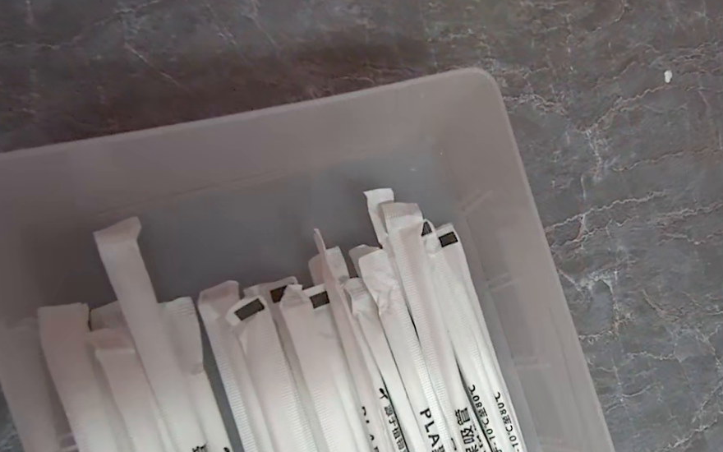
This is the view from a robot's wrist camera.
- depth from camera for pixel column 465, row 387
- 23.7 cm
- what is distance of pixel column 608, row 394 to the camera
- 25.5 cm
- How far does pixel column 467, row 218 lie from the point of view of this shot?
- 25.7 cm
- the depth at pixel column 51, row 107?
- 23.7 cm
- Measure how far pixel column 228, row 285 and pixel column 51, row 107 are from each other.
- 8.7 cm
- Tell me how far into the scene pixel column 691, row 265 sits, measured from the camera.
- 28.4 cm
